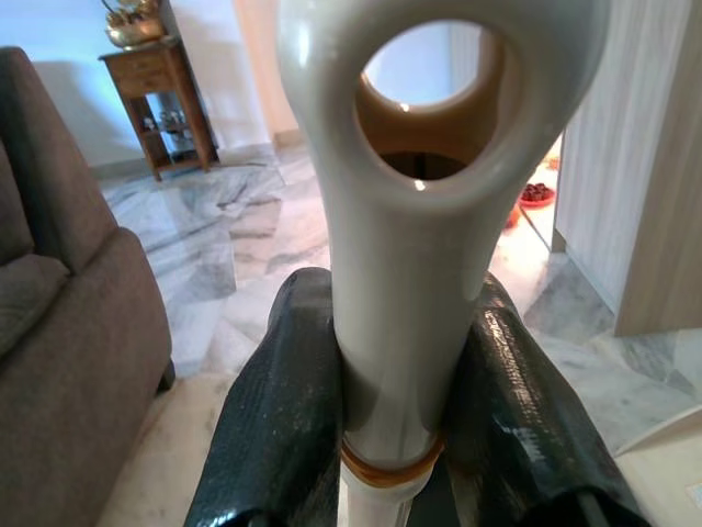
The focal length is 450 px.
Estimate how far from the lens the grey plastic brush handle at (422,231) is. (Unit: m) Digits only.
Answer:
0.072
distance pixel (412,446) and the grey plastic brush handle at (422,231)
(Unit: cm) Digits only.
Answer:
3.8
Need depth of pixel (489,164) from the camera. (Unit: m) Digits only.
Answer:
0.081
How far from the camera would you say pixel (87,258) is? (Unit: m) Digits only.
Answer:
0.867
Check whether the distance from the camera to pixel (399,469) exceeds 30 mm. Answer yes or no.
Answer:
yes
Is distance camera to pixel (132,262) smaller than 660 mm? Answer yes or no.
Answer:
no
